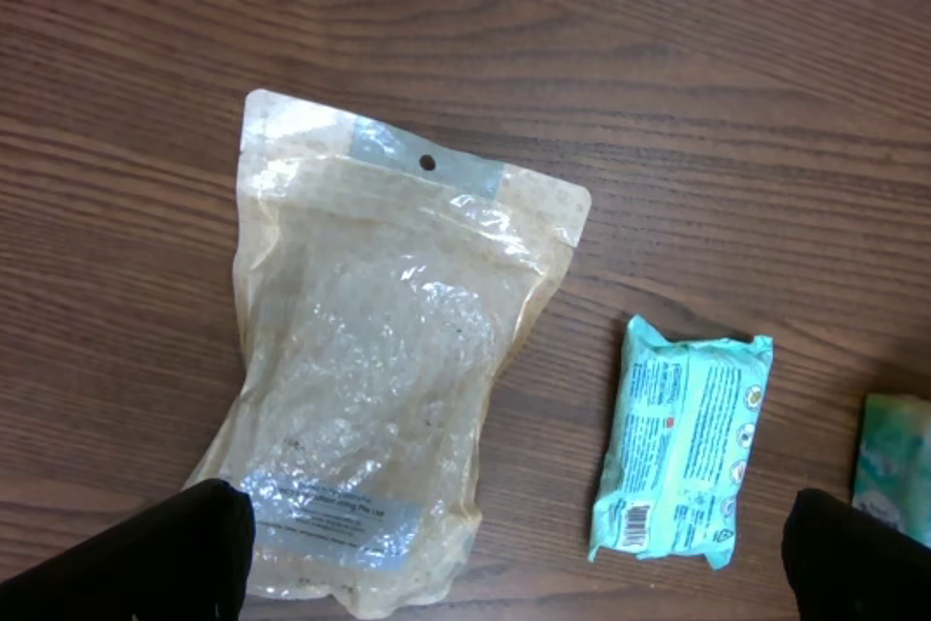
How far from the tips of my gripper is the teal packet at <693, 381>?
About 20.1 cm from the teal packet at <693, 381>.

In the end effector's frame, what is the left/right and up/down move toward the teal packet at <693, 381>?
Shift 8.9 cm to the right and 7.8 cm down.

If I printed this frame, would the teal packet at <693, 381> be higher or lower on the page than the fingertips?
The teal packet at <693, 381> is higher in the frame.

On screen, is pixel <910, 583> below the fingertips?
Yes.

